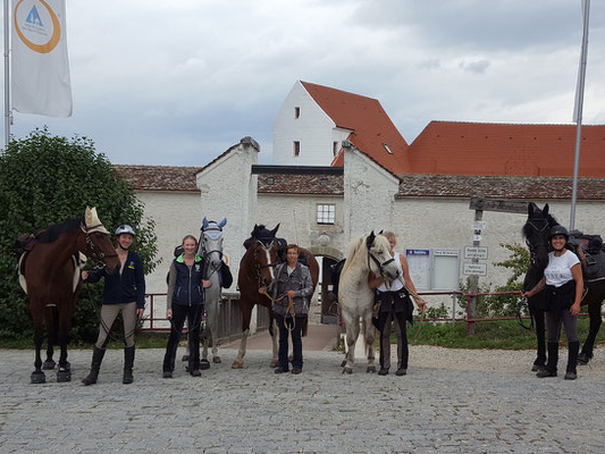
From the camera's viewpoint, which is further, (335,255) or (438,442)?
(335,255)

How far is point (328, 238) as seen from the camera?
74.5 ft

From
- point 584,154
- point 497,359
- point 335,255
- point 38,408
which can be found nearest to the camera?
point 38,408

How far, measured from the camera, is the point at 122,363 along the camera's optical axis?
10567 millimetres

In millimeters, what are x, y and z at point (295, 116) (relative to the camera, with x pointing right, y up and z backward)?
(-490, 7940, -53529)

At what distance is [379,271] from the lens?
9304 millimetres

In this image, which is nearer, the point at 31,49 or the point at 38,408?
the point at 38,408

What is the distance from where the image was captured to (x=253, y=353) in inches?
478

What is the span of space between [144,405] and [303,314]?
2.91m

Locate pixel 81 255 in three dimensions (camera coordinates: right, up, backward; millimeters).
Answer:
(-3048, -399, -10250)

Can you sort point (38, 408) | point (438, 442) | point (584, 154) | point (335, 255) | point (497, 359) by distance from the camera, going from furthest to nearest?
point (584, 154) > point (335, 255) > point (497, 359) > point (38, 408) > point (438, 442)

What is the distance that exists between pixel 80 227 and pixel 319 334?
984 centimetres

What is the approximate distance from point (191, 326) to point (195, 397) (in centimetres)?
160

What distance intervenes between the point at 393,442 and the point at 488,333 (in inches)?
352

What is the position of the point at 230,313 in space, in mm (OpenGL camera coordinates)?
(-1370, -1663, -14279)

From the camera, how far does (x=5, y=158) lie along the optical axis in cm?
1302

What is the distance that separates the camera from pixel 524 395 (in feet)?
26.1

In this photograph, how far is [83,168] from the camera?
518 inches

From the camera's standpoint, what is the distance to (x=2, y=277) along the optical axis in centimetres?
1278

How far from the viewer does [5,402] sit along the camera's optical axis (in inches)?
293

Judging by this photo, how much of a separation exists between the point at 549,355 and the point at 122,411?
530 centimetres

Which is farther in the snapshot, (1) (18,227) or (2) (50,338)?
(1) (18,227)

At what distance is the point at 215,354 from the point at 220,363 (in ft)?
0.50
